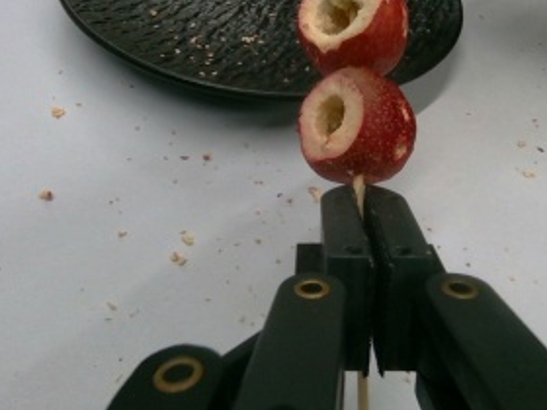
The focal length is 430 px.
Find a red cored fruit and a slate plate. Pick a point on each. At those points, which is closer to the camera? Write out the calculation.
Red cored fruit: pixel (352, 24), depth ~ 9.6 cm
Slate plate: pixel (192, 18), depth ~ 20.6 cm
Compare the depths: 9.6 < 20.6
Closer: red cored fruit
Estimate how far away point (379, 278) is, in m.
0.079
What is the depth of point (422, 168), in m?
0.185
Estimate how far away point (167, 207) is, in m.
0.155
